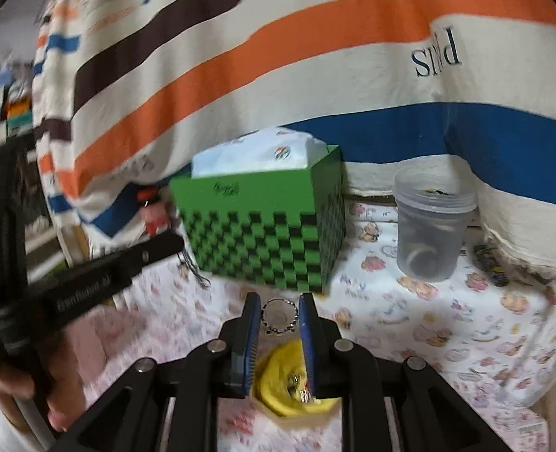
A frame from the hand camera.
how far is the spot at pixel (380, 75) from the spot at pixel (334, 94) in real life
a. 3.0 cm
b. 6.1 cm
b
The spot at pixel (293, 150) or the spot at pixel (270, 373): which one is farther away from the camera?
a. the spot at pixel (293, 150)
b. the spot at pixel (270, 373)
b
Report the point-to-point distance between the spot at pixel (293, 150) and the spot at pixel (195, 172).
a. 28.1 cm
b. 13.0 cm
b
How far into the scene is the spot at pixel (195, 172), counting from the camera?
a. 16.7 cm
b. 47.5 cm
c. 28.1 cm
c
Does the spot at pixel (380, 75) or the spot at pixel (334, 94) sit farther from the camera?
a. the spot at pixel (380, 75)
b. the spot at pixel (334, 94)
b
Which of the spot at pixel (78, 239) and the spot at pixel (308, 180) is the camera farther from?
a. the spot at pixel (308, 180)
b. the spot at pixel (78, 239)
b
